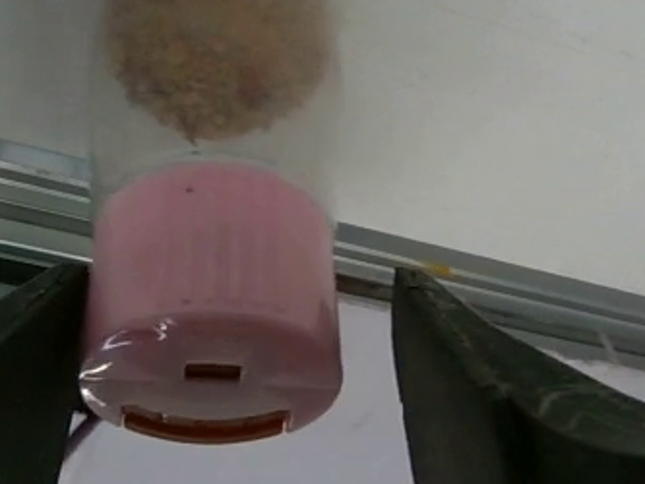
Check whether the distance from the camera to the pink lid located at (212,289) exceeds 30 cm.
no
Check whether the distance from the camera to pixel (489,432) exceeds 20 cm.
no
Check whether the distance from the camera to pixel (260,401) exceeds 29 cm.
no
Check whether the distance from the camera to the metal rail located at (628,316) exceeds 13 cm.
yes
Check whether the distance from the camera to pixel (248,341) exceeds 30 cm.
no
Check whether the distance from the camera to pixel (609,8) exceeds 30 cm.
no
